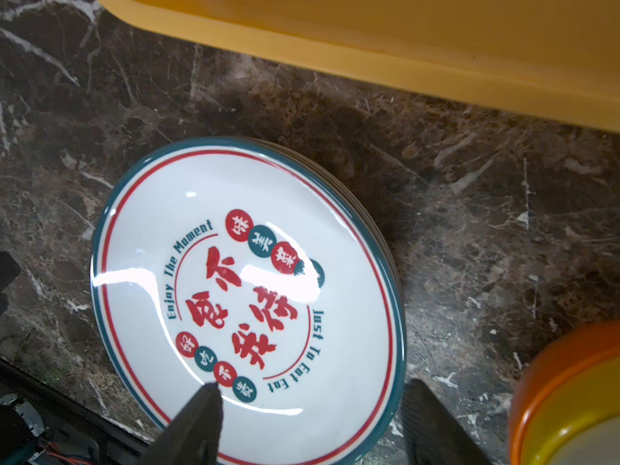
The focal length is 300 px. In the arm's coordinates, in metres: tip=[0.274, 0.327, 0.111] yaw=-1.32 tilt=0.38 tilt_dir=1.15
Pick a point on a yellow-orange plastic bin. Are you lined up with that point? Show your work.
Yellow-orange plastic bin: at (606, 44)
Spot straight below the gripper: (350, 294)
Gap right in the image ≈ 0.103 m
Gap up in the image ≈ 0.113 m
Image right, in the arm's axes = (cos(yaw), sin(yaw)) = (cos(-1.32), sin(-1.32)) = (0.248, -0.969)
Image up, in the arm's axes = (-sin(yaw), cos(yaw)) = (0.969, 0.248)
Move = gap right * image right + gap up * image up = 0.103 * (0.248, -0.969) + 0.113 * (0.969, 0.248) = (0.135, -0.072) m
Goal = tip + move = (0.274, 0.327) + (0.135, -0.072) = (0.409, 0.255) m
Length of the move = sqrt(0.135^2 + (-0.072)^2) = 0.153 m
Lined up (within 0.02 m)? 0.153 >= 0.02, so no
